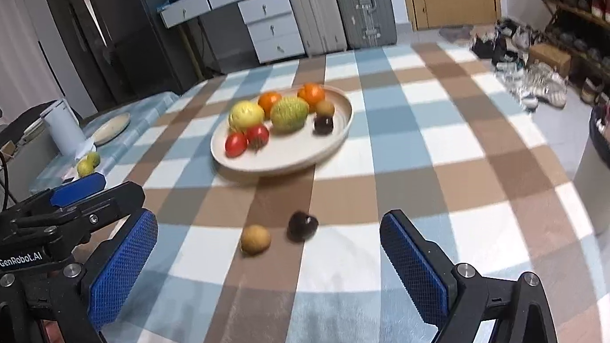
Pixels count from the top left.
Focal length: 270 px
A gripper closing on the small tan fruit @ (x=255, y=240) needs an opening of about 2.7 centimeters.
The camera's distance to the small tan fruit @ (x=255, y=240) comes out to 22.0 centimeters.
